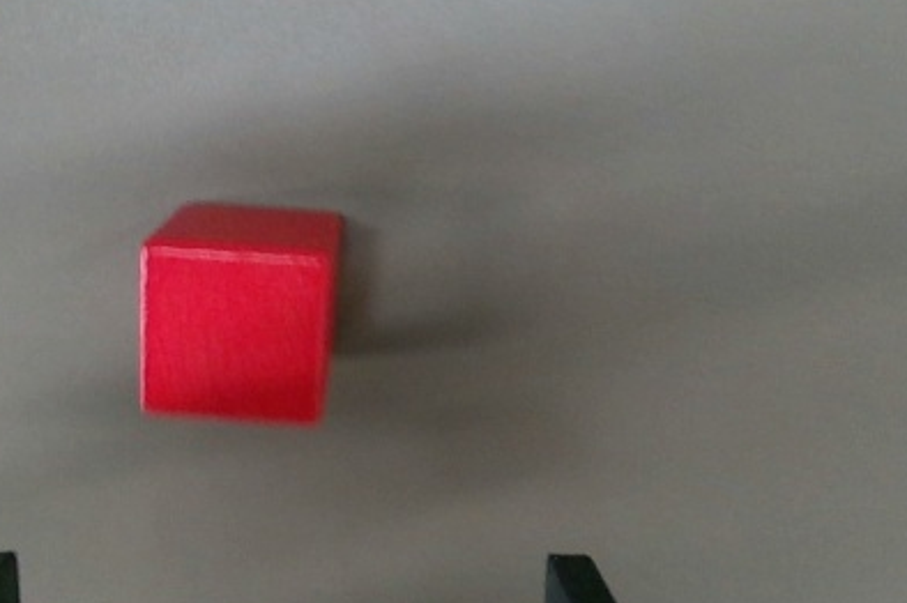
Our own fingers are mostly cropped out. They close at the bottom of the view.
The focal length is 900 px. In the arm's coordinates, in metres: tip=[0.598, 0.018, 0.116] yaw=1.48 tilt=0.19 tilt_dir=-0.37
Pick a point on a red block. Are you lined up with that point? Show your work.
Red block: at (238, 279)
Where the gripper would land: (316, 395)
Offset right in the picture ~ -0.019 m
Offset up in the picture ~ 0.032 m
Picture right, in the arm's axes = (cos(yaw), sin(yaw)) = (cos(1.48), sin(1.48)) = (0.091, 0.996)
Picture up, in the arm's axes = (-sin(yaw), cos(yaw)) = (-0.996, 0.091)
Move = offset right * picture right + offset up * picture up = -0.019 * (0.091, 0.996) + 0.032 * (-0.996, 0.091) = (-0.034, -0.016) m
Target = tip + move = (0.598, 0.018) + (-0.034, -0.016) = (0.564, 0.002) m
Length of the move = sqrt((-0.034)**2 + (-0.016)**2) = 0.038 m
Lined up (within 0.02 m)? 0.038 >= 0.02, so no
